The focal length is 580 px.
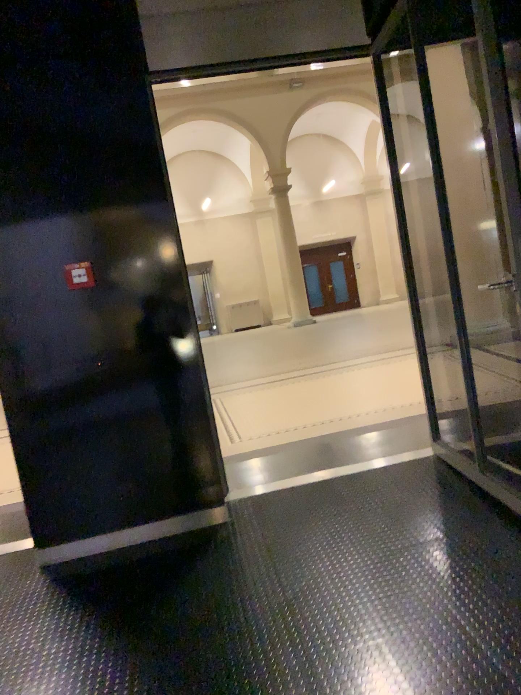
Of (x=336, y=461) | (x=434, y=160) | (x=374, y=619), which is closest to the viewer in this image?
(x=374, y=619)

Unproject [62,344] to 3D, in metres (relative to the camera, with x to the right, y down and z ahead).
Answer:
(-1.02, 0.03, 2.99)

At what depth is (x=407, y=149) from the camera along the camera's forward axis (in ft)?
15.5

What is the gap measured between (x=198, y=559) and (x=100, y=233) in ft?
5.66

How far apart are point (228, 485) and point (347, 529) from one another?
41.1 inches

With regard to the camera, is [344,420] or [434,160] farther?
[344,420]

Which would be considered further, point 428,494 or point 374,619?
point 428,494

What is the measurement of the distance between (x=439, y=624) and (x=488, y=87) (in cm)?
198

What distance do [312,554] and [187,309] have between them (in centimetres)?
141

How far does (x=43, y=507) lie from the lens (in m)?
3.05

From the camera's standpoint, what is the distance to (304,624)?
2.18m

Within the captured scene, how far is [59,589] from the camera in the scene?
9.06 feet

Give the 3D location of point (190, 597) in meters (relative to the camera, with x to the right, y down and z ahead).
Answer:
(-0.30, 1.12, 2.50)

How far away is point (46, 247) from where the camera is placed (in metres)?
2.98

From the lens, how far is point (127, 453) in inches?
123

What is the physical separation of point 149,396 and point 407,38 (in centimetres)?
224

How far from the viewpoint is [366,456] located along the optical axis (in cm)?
387

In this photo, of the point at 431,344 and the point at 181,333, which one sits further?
the point at 431,344

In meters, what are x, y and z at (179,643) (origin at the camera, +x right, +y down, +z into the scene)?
(-0.30, 1.15, 2.19)

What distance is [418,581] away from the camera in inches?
91.2

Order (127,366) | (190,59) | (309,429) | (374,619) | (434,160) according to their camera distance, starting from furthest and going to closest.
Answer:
1. (309,429)
2. (190,59)
3. (127,366)
4. (434,160)
5. (374,619)

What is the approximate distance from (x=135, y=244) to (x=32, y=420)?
1073 mm

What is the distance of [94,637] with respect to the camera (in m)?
2.32
